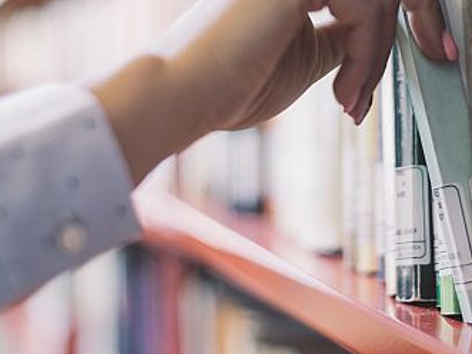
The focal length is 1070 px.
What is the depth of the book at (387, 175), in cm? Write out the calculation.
Edges: (387, 63), (387, 296)
True size ~ 15.9 cm
Size in the image = 296 - 63 = 233 px
Distance = focal length * true size / size in the image = 1070 * 15.9 / 233 = 73.0 cm
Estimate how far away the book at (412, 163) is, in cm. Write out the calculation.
Edges: (396, 51), (407, 302)
True size ~ 16.4 cm
Size in the image = sqrt((407 - 396)**2 + (302 - 51)**2) = 251 px
Distance = focal length * true size / size in the image = 1070 * 16.4 / 251 = 69.9 cm
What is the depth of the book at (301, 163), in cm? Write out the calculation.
Edges: (332, 71), (330, 254)
True size ~ 17.1 cm
Size in the image = sqrt((332 - 330)**2 + (254 - 71)**2) = 183 px
Distance = focal length * true size / size in the image = 1070 * 17.1 / 183 = 100.0 cm
